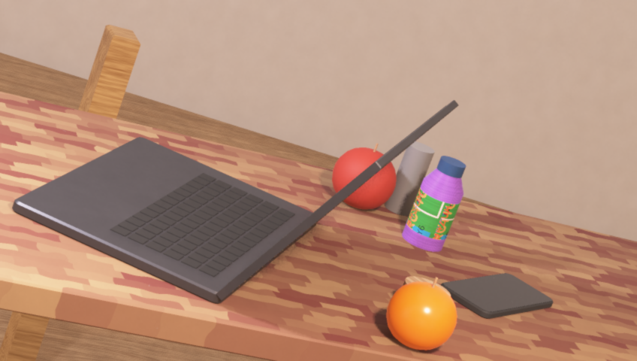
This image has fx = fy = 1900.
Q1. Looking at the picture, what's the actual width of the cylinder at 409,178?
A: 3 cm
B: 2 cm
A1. A

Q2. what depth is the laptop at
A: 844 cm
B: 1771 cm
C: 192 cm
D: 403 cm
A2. C

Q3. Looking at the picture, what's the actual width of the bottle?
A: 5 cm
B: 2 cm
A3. A

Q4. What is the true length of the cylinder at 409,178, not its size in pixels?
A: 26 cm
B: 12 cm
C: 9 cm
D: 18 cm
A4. C

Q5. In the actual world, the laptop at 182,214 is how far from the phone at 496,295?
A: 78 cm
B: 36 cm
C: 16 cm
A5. B

